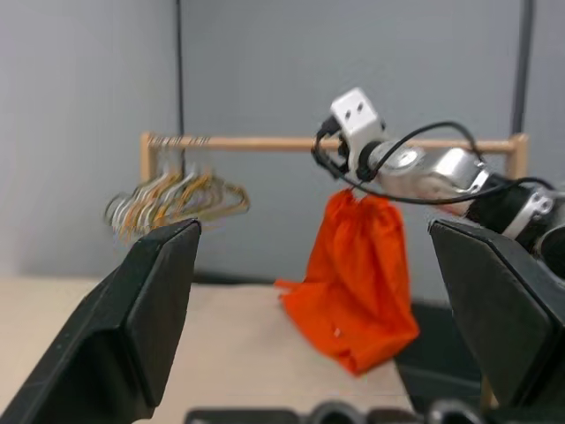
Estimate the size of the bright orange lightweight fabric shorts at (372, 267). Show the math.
Actual span ≈ 24.3 cm
Endpoints: (320, 351), (402, 221)
Span in the image = √((402 − 320)² + (351 − 221)²) = 154 px
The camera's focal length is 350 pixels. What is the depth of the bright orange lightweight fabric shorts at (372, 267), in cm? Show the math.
Distance = focal length × actual span ÷ span in the image = 350 × 24.3 ÷ 154 = 55.2 cm
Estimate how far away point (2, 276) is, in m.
0.72
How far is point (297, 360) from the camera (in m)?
0.47
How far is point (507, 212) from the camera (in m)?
0.34
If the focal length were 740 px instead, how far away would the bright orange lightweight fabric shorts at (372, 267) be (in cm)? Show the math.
Distance = focal length × actual span ÷ span in the image = 740 × 24.3 ÷ 154 = 116.8 cm
